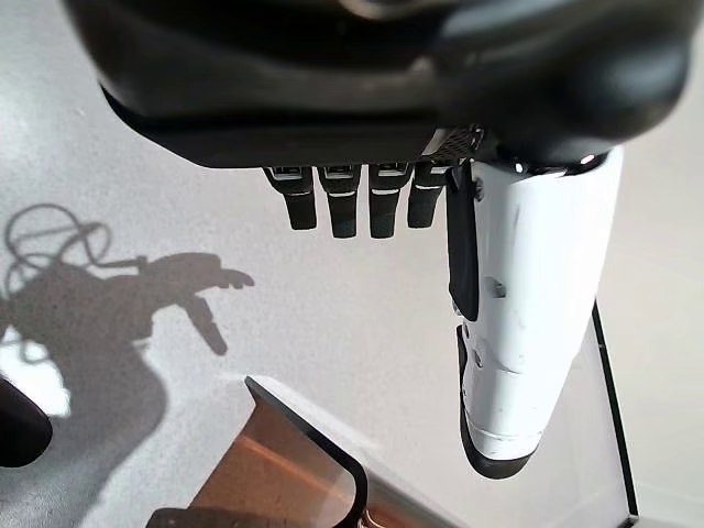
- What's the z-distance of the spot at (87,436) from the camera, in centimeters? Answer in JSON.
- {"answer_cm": 42.8}
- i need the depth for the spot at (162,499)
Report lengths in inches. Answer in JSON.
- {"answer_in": 18.1}
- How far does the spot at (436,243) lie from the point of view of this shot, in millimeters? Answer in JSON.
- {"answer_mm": 964}
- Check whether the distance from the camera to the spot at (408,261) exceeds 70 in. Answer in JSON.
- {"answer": false}
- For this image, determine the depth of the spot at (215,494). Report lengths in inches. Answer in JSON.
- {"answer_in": 19.6}
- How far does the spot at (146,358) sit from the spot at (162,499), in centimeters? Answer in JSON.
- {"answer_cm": 18.3}
